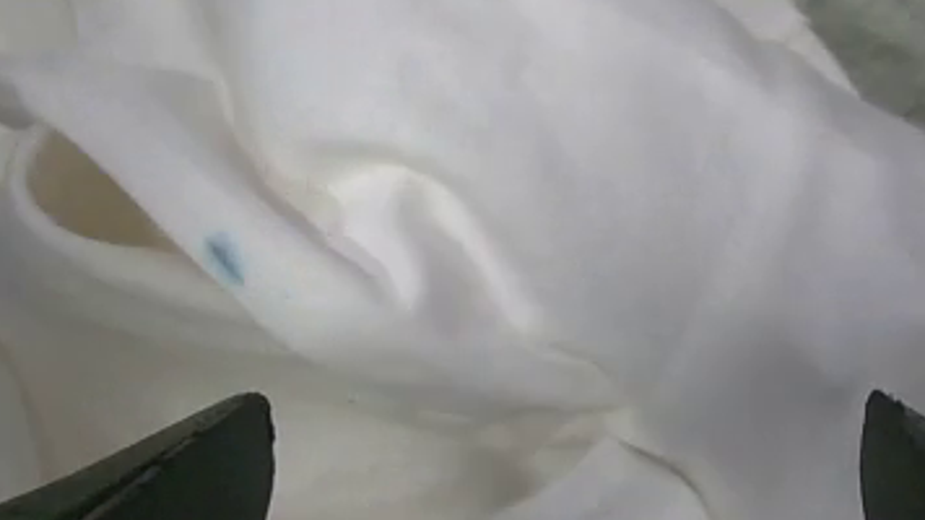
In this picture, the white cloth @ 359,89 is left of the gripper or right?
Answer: left
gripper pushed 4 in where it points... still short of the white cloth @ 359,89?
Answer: no
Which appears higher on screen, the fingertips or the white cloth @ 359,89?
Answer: the white cloth @ 359,89
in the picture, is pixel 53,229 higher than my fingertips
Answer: yes
